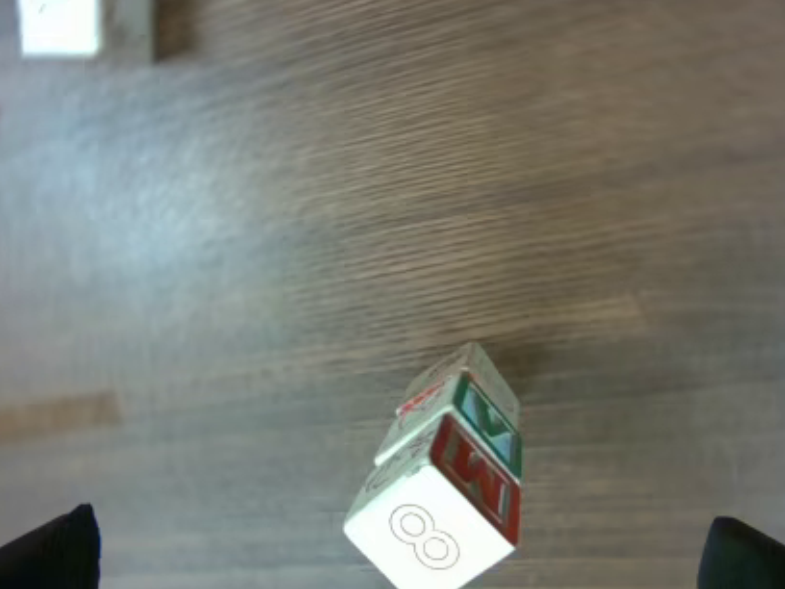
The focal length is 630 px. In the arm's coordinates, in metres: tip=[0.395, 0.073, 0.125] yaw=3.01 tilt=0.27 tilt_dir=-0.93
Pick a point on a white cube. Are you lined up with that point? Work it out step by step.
White cube: at (433, 520)
Where the gripper would land: (472, 329)
Error right in the picture ≈ -0.001 m
Error up in the picture ≈ -0.024 m
Picture right, in the arm's axes = (cos(yaw), sin(yaw)) = (cos(3.01), sin(3.01)) = (-0.991, 0.131)
Picture up, in the arm's axes = (-sin(yaw), cos(yaw)) = (-0.131, -0.991)
Move = error right × picture right + error up × picture up = -0.001 × (-0.991, 0.131) + (-0.024) × (-0.131, -0.991) = (0.004, 0.024) m
New position = tip + move = (0.395, 0.073) + (0.004, 0.024) = (0.399, 0.097) m
Length of the move = √(0.004² + 0.024²) = 0.024 m
Lined up (within 0.02 m)? 0.024 ≥ 0.02, so no
